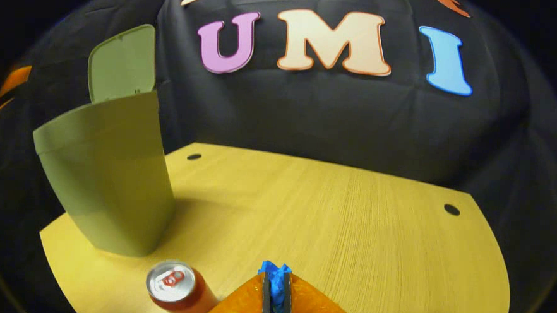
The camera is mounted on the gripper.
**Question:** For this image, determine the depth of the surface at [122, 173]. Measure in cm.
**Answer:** 23.2

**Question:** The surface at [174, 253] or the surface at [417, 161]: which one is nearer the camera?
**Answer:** surface at [174, 253]

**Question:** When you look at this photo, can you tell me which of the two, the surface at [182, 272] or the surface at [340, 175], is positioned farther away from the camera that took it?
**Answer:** surface at [340, 175]

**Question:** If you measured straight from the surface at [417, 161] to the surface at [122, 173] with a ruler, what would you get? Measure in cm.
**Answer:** 71.8

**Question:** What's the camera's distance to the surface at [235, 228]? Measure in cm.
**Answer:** 34.4

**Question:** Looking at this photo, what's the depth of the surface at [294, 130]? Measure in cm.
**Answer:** 69.5

